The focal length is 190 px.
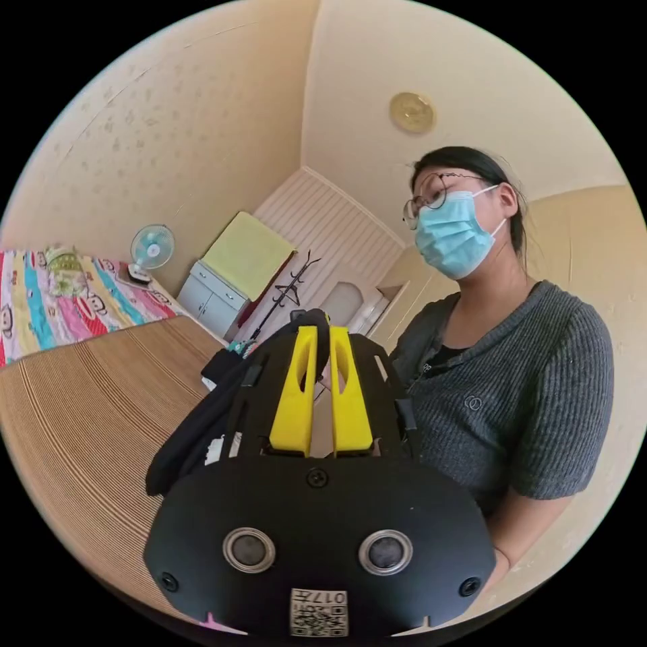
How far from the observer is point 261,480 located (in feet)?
0.145

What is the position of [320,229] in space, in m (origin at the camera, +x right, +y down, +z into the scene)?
(-0.072, -1.525, 2.655)

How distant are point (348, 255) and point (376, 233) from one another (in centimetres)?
62.9

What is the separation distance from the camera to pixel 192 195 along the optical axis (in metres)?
1.178

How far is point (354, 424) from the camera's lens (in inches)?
2.65

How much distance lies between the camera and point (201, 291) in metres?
1.998

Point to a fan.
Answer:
(151, 248)

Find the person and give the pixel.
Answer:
(506, 404)

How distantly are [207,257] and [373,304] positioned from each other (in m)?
2.515

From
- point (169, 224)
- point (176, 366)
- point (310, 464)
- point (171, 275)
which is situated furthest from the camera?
point (171, 275)

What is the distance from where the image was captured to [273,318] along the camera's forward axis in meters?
2.616

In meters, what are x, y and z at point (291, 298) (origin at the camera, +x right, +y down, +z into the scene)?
(-0.479, -0.434, 2.639)

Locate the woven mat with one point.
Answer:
(87,404)

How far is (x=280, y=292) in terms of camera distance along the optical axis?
259.1 cm

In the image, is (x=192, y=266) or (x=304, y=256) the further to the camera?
(x=304, y=256)

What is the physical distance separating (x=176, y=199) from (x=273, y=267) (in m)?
1.415

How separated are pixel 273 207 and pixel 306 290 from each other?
140.8cm

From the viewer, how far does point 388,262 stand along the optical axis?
292.7 cm

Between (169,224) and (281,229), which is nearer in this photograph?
(169,224)

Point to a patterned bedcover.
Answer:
(51, 300)

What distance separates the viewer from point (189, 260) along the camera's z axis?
1.827 meters
